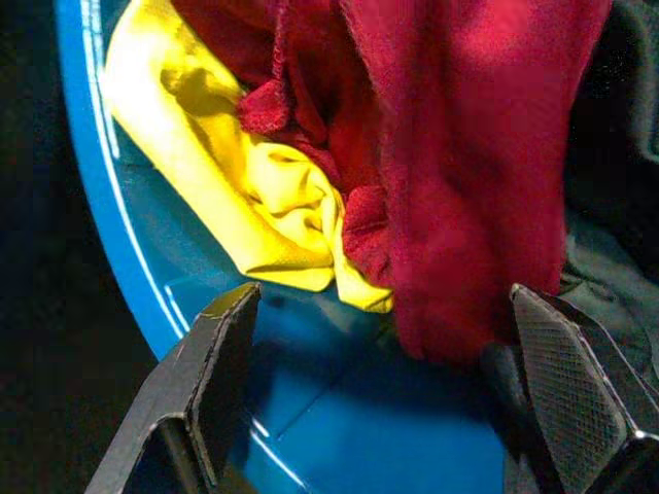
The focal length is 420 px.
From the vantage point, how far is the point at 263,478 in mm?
109

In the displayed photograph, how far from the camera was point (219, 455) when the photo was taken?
77mm

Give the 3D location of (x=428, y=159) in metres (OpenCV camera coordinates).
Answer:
(0.026, -0.024, 0.115)

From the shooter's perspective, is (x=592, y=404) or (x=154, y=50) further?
(x=154, y=50)

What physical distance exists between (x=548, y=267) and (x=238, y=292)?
91 millimetres

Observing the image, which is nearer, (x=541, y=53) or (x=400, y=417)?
(x=541, y=53)

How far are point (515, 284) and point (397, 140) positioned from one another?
55 mm

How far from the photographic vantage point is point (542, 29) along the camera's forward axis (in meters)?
0.095

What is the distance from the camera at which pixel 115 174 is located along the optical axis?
0.412ft

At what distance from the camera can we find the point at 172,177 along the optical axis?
5.00 inches

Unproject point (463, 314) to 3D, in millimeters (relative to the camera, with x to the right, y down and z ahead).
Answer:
(43, 22, 138)

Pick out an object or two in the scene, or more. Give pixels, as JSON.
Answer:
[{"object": "yellow cloth", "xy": [247, 196]}]

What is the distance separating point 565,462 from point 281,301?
8.6 centimetres

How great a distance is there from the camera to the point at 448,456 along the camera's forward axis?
12.7 centimetres

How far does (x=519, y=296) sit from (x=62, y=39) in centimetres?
15.3

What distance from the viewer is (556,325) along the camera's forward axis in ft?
0.292

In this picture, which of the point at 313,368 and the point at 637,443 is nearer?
the point at 637,443

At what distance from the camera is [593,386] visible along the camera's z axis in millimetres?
74
